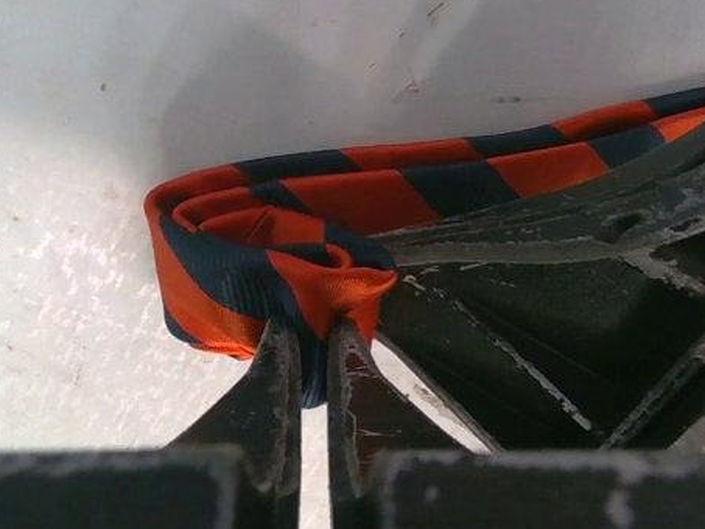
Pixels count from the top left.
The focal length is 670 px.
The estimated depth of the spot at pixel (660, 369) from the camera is 130 mm.
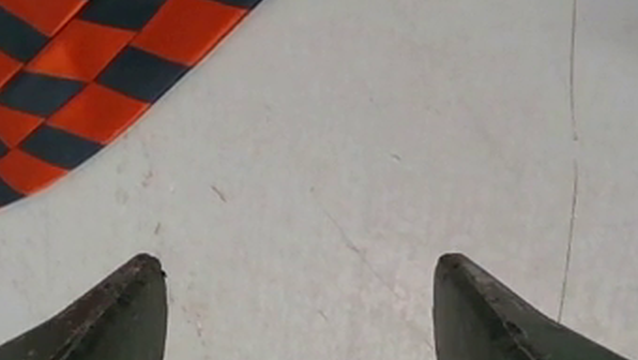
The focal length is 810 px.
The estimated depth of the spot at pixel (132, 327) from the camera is 121 mm.
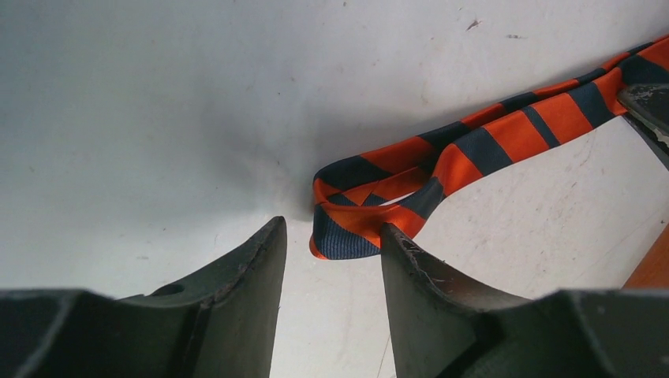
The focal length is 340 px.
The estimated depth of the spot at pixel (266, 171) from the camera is 152 mm.
